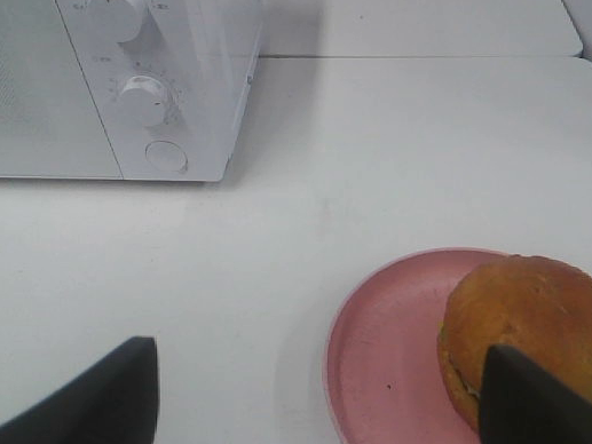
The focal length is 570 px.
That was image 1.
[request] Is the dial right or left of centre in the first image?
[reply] left
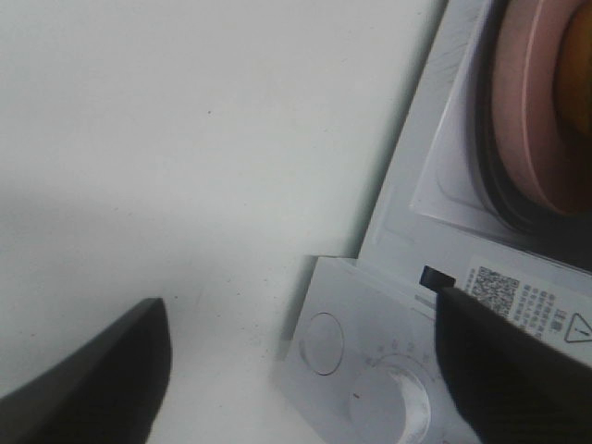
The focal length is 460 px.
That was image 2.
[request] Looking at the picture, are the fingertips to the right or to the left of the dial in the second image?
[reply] left
